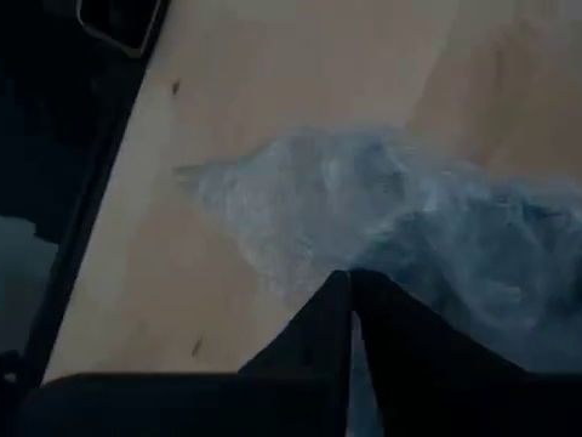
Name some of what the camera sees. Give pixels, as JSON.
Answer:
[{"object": "bubble wrap", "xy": [334, 249]}]

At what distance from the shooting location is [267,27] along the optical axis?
0.703 feet

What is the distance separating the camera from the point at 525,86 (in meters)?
0.177

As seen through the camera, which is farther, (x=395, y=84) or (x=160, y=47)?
(x=160, y=47)

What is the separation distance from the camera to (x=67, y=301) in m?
0.260

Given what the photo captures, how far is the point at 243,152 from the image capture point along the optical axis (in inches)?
8.66

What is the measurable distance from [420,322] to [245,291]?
0.159 meters

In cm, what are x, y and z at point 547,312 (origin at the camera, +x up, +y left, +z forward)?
(-2.4, -6.5, 9.5)

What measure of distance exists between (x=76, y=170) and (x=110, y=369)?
12.6 cm

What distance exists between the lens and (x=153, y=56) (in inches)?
9.28

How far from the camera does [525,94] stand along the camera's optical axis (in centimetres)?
17.7

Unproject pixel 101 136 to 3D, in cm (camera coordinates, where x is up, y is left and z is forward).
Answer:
(5.0, 11.6, 24.8)

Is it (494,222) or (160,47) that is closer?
(494,222)

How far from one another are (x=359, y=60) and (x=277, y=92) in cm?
4.7

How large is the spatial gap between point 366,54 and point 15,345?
29.0 cm

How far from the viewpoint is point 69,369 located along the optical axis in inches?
10.27

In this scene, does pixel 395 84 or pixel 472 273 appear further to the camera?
pixel 395 84

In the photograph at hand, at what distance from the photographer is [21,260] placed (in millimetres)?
270
